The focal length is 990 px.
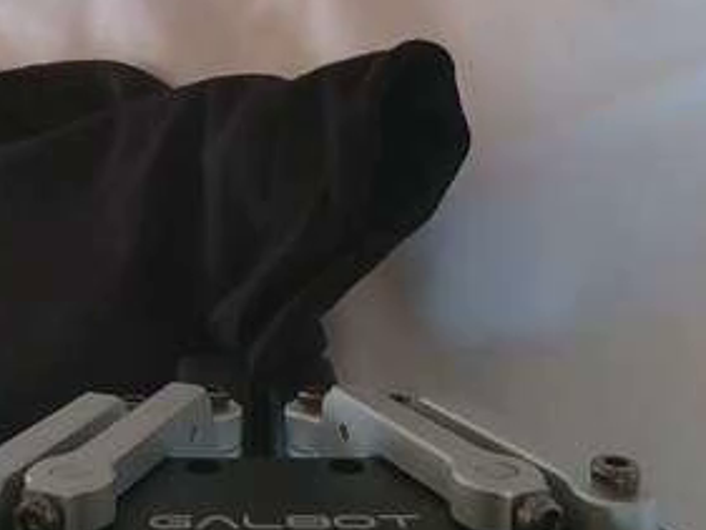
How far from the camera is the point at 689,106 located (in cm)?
21.4

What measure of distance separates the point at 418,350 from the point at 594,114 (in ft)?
0.213

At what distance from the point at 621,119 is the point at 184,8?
0.152m

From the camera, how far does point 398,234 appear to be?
0.212 m

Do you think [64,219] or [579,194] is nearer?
[579,194]

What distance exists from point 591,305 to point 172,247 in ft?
0.330

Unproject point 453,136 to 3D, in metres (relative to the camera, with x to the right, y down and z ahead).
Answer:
(0.021, -0.028, 0.215)

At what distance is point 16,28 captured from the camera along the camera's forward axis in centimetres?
35.1

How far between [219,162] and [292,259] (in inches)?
1.56

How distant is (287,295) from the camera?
21.1cm

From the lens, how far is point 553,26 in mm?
237

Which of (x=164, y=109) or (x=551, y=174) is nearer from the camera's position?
(x=551, y=174)

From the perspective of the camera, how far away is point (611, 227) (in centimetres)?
21.4

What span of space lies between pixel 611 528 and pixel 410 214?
97 mm

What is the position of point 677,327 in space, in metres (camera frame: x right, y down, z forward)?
(0.061, 0.011, 0.201)

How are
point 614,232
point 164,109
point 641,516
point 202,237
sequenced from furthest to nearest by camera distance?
point 164,109 > point 202,237 > point 614,232 > point 641,516

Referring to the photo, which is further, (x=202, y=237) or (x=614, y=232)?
(x=202, y=237)

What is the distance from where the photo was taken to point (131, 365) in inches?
9.55

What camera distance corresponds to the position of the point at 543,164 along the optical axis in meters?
0.227

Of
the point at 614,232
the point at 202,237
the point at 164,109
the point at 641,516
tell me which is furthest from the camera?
the point at 164,109

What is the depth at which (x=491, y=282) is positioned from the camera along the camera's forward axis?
0.736 ft

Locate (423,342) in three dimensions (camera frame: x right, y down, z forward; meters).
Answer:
(0.015, 0.017, 0.226)

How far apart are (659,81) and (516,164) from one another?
35 mm
